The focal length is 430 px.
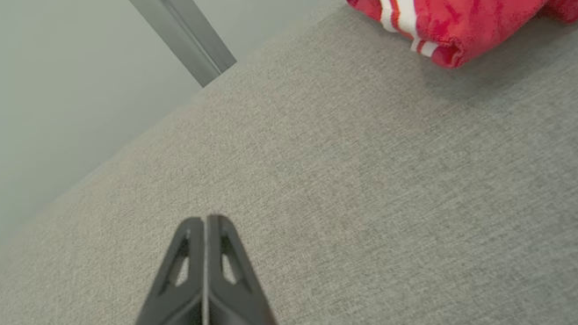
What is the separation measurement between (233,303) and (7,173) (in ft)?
2.75

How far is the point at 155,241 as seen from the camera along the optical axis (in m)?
0.28

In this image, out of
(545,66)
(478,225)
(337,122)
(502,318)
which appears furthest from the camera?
(337,122)

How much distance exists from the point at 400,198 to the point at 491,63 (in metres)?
0.08

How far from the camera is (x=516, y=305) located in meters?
0.16

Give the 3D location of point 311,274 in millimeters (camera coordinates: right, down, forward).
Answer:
(10, 51, 202)

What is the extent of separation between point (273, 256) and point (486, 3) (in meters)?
0.14

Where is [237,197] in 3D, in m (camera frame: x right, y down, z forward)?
(-0.031, 0.021, 0.263)

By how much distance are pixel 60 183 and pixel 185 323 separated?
81.4 centimetres

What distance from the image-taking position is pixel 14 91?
65.7cm

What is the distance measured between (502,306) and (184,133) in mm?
272

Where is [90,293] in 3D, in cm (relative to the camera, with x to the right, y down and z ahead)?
(-13.4, 9.0, 27.2)

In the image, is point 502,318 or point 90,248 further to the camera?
point 90,248

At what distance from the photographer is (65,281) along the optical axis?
0.988 feet

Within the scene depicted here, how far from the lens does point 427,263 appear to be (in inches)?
7.19

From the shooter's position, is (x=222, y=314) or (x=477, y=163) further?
(x=477, y=163)

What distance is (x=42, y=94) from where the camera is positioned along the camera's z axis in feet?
2.21

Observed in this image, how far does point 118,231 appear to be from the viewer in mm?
308

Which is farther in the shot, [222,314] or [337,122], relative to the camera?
[337,122]

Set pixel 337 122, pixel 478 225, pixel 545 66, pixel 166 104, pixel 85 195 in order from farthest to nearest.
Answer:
1. pixel 166 104
2. pixel 85 195
3. pixel 337 122
4. pixel 545 66
5. pixel 478 225

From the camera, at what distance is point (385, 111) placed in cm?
25.2

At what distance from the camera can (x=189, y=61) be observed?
0.71 meters

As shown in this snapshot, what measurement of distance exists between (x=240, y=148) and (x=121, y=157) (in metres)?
0.18
